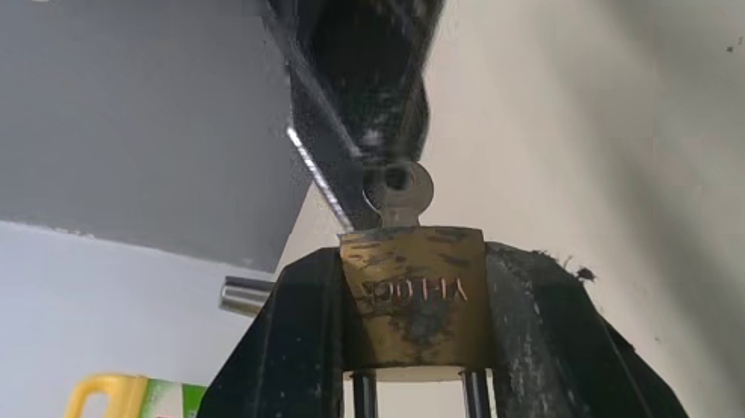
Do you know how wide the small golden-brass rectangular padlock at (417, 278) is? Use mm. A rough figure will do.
Around 20 mm
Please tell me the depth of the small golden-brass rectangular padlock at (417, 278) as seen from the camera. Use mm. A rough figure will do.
Around 90 mm
